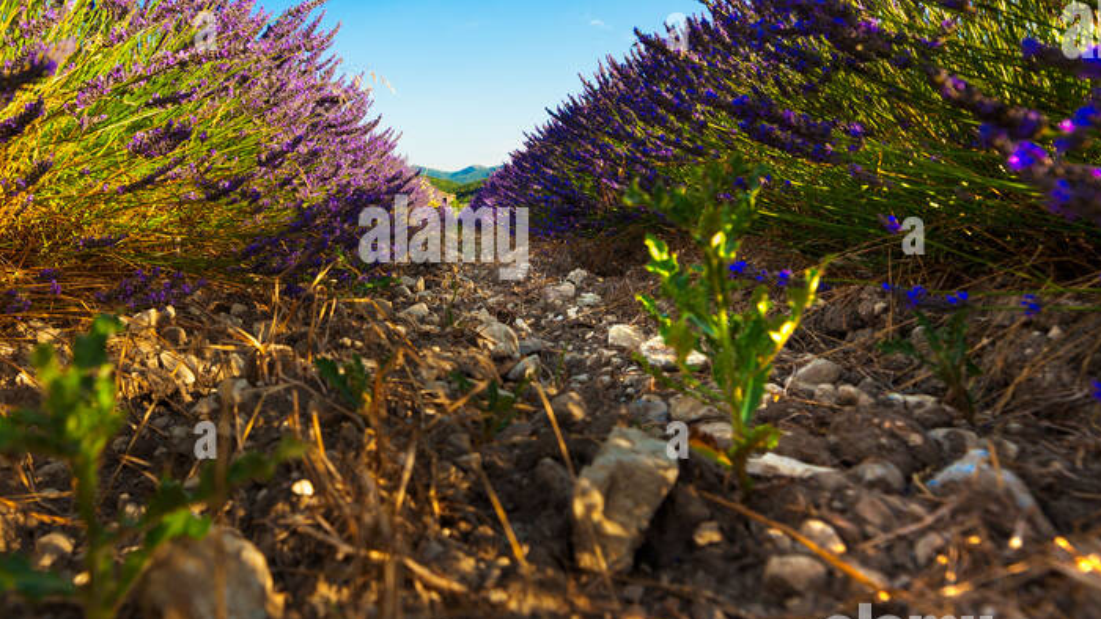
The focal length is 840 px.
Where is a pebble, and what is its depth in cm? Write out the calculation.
Pixel: (620, 498)
Endpoints: (589, 571), (647, 434)
Apparent span = √((647 - 589)² + (571 - 434)²) = 149 px
True span ≈ 5.5 cm
Depth = focal length · true span / apparent span = 840 · 5.5 / 149 = 31.0 cm
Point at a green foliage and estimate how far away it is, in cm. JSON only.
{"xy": [82, 448], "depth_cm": 24.9}
